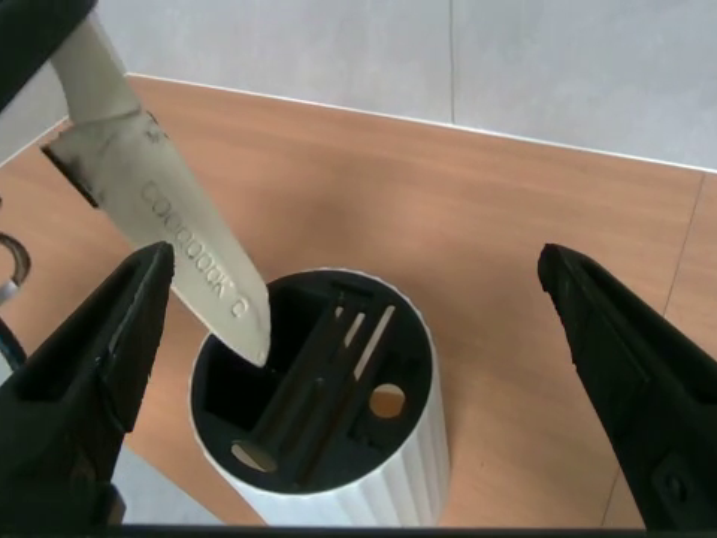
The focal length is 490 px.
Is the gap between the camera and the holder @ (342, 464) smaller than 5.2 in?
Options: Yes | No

No

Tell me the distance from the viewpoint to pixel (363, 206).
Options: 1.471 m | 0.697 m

0.697 m

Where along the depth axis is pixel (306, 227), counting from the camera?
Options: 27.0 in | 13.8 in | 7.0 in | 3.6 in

27.0 in

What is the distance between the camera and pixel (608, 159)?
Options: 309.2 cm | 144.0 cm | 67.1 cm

67.1 cm

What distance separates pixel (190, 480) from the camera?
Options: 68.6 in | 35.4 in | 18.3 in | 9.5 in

18.3 in

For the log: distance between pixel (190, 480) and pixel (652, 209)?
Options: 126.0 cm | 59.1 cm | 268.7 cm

59.1 cm

